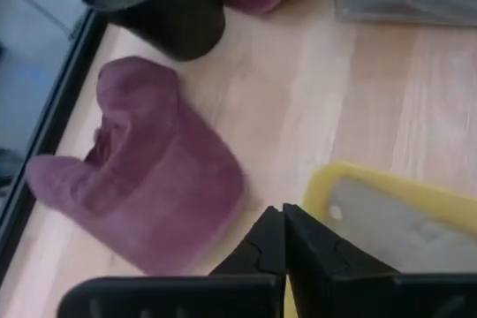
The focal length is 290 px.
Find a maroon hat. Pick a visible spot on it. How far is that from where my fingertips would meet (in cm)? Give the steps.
Where the fingertips would meet: pixel (279, 212), depth ≈ 11.0 cm
Maroon hat: pixel (151, 191), depth ≈ 22.9 cm
Ahead = object depth − fingertip depth = 22.9 − 11.0 = 11.9 cm
Right of the fingertips ≈ -9.2 cm
Down from the fingertips ≈ 0.4 cm
Straight-line distance = √(ahead² + right² + down²) = √(11.9² + (-9.2)² + 0.4²) = 15.0 cm
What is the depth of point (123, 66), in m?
0.271
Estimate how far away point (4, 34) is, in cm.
202.8
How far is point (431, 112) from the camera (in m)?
0.227
